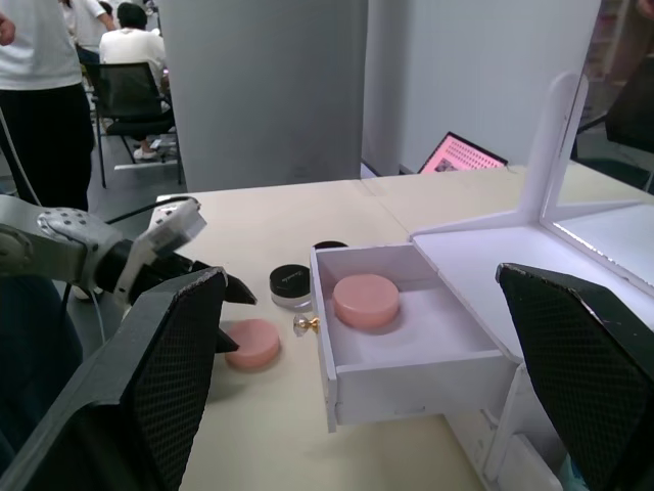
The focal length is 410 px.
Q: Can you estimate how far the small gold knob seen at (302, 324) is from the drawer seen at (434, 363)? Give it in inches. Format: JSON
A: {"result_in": 4.1}
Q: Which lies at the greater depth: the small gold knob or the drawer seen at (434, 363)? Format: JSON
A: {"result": "small gold knob"}
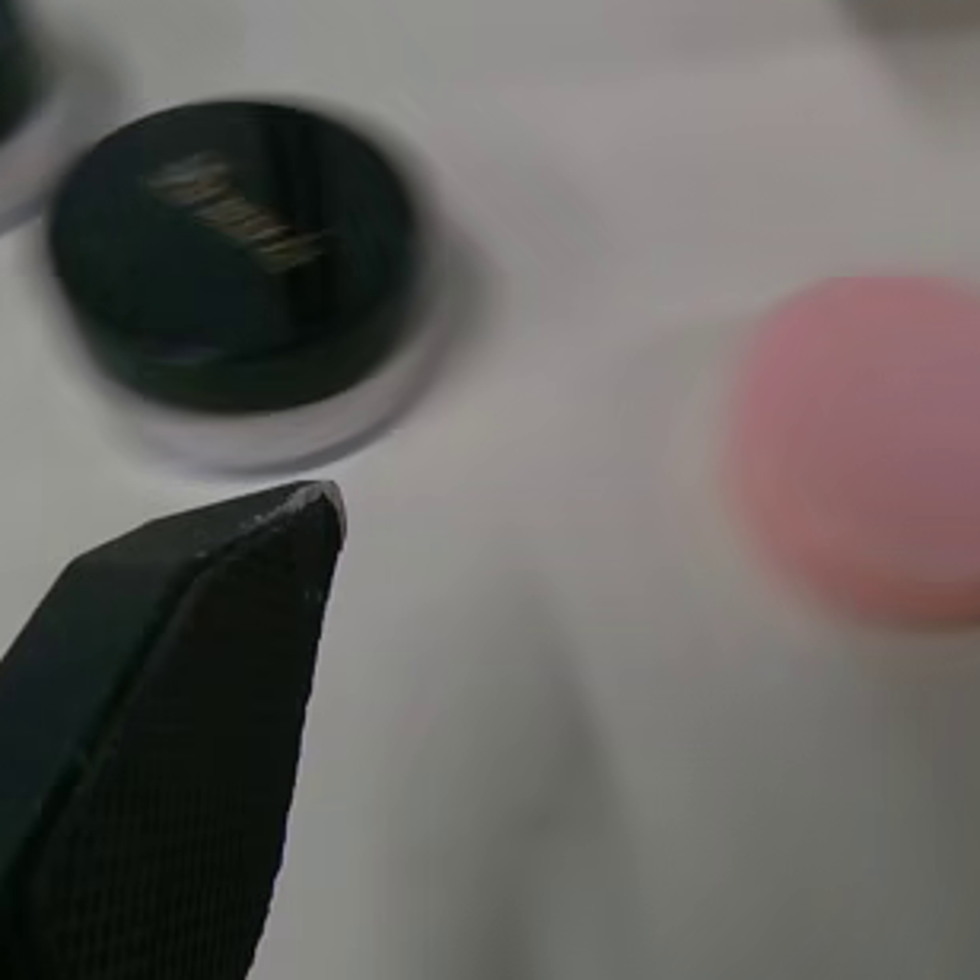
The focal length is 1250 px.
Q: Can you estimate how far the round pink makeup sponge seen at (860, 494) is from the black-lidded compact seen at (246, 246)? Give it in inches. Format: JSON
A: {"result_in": 3.4}
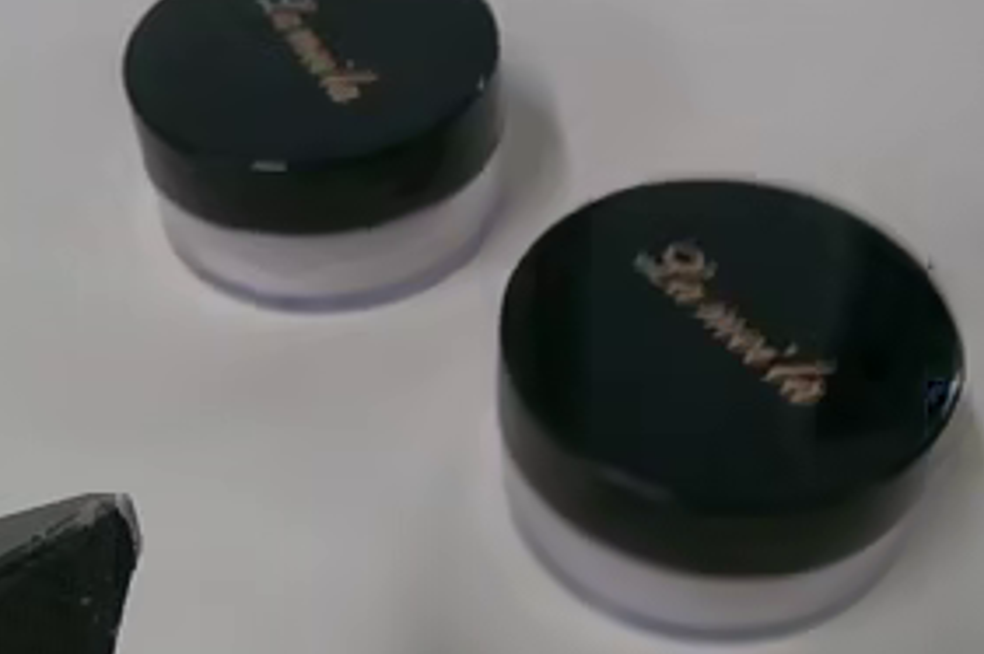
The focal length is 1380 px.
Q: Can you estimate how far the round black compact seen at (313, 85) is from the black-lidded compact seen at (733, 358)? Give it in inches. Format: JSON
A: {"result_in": 2.7}
